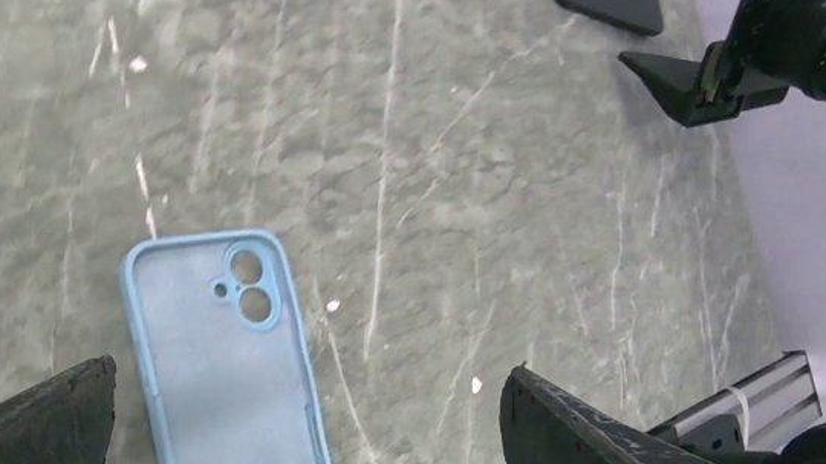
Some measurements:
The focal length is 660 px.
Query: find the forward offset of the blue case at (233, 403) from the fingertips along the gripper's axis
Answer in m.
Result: 0.066
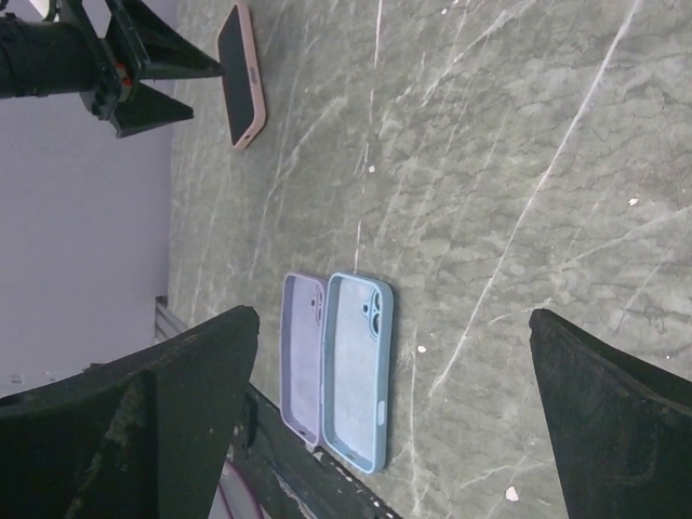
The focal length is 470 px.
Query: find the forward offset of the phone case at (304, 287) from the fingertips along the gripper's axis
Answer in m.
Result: 0.181
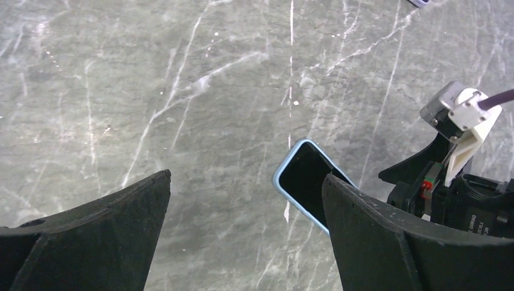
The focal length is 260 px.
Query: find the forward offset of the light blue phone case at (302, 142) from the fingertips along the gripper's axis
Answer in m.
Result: 0.139
